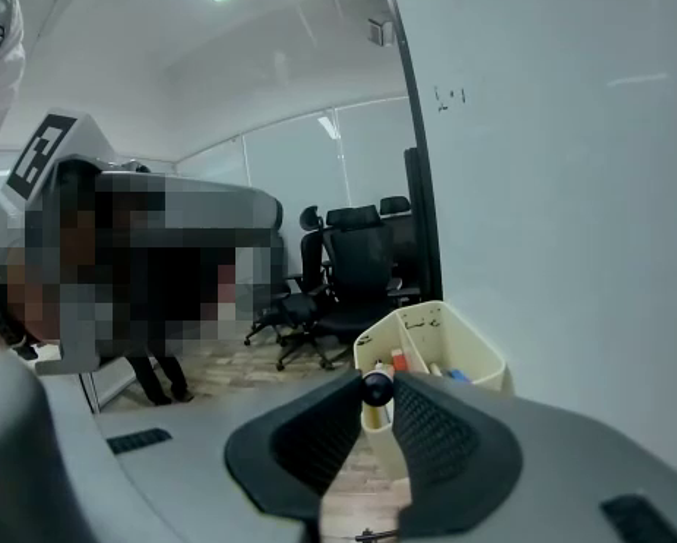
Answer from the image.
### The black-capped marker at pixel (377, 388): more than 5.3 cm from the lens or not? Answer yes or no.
Yes

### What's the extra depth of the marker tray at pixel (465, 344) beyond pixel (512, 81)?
About 11.1 cm

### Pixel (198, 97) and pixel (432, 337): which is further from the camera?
Pixel (198, 97)

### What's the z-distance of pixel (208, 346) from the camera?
About 228.8 cm

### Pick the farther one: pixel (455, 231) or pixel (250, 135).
Pixel (250, 135)

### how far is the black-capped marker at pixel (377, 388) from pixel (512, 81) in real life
About 16.6 cm

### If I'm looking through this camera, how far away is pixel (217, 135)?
About 225.5 cm

